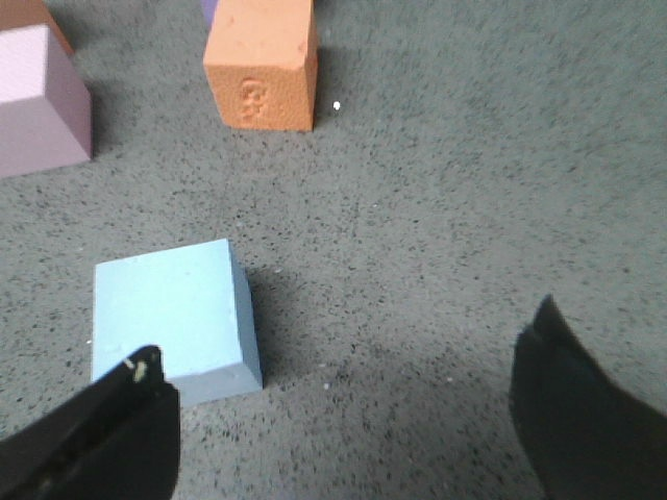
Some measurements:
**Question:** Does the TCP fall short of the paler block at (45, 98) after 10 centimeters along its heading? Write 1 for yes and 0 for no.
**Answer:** 1

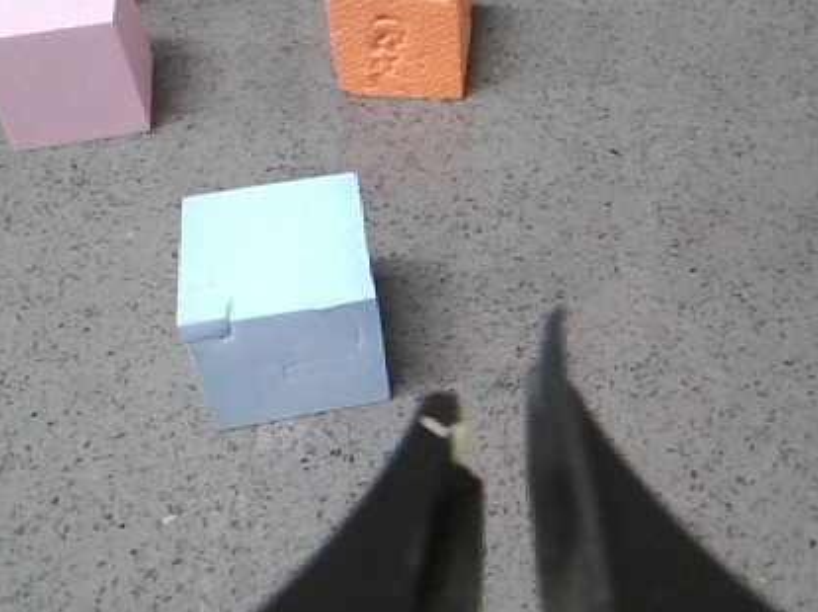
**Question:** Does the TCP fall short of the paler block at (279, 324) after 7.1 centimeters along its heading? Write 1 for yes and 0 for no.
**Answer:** 1

